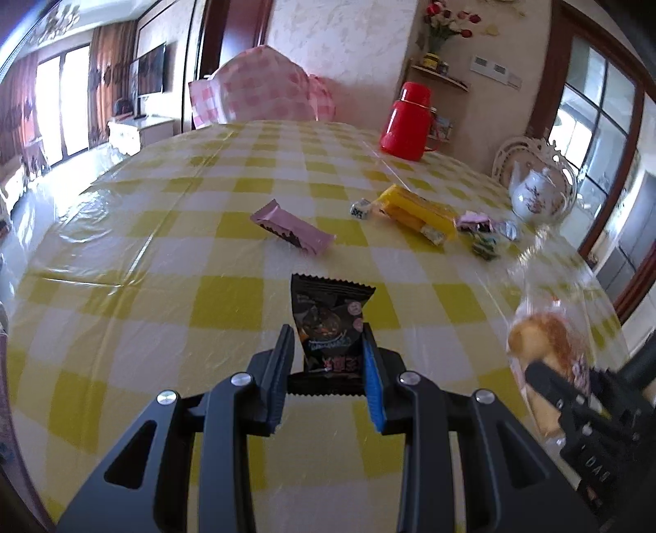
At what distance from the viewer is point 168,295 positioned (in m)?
0.184

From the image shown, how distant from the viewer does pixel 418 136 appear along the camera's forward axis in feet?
2.041

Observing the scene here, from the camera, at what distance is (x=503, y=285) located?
0.285 metres

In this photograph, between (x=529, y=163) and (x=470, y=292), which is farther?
(x=529, y=163)

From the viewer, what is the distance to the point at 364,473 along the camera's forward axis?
0.114 metres

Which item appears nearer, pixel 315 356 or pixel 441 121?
pixel 315 356

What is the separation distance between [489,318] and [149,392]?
318mm

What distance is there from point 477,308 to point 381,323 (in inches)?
4.91

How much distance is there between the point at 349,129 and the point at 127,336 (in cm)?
96.5

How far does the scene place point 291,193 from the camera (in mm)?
355

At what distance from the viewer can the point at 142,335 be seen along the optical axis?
150 mm

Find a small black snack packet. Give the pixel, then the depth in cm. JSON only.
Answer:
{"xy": [330, 324], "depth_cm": 11.0}

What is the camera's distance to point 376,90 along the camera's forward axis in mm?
1077

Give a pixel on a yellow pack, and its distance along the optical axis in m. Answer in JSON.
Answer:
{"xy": [418, 211], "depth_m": 0.310}

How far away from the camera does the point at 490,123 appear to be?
107.1cm

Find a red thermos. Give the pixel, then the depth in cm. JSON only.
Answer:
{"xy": [406, 121], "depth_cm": 60.0}

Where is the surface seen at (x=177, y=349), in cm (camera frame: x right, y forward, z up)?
(-10.7, 15.2, -5.7)

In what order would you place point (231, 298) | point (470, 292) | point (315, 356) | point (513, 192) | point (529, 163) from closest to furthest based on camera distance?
point (315, 356) → point (231, 298) → point (470, 292) → point (513, 192) → point (529, 163)

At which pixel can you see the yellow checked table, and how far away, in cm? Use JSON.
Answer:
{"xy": [164, 287], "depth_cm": 18.8}

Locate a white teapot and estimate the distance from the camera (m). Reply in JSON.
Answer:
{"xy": [537, 197], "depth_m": 0.476}

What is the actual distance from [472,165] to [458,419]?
5.333ft

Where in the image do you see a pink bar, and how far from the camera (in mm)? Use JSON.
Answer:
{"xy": [293, 228], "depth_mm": 244}

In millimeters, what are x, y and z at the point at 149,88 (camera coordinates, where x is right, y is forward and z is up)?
(-2484, 2157, 2522)
